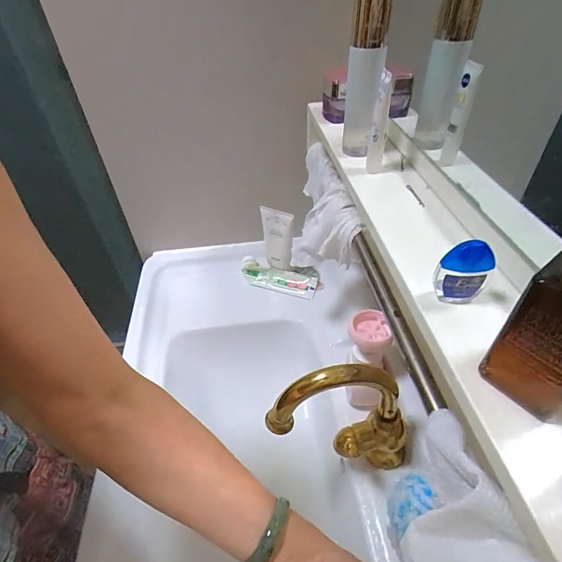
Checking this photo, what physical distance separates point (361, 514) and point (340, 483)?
53 mm

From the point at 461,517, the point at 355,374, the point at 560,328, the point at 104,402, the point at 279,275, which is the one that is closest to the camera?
the point at 560,328

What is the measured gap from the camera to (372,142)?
420mm

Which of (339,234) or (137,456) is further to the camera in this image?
(339,234)

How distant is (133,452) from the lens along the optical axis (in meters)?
0.310

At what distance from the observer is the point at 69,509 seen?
54.1 centimetres

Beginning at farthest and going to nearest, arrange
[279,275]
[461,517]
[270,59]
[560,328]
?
[279,275] > [270,59] > [461,517] > [560,328]

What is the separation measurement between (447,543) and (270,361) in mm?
497

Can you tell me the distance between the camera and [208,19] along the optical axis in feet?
2.440

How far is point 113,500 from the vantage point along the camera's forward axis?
1.659ft

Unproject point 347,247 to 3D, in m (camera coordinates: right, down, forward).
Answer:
(0.090, -0.044, 0.483)

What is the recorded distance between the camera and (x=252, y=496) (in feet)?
1.058

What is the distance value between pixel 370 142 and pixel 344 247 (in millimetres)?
138

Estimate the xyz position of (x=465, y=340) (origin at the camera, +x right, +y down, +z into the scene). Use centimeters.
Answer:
(13.0, 4.2, 25.2)

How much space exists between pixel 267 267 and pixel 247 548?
0.566 m

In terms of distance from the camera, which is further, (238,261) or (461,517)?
(238,261)

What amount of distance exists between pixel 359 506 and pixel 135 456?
350 millimetres

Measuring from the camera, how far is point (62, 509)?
52.1 cm

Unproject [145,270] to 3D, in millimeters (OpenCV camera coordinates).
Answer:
(-301, -24, 800)

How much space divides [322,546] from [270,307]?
19.33 inches

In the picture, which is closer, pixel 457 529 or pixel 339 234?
pixel 457 529

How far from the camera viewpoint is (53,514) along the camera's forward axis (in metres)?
0.504

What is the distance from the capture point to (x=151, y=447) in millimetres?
313
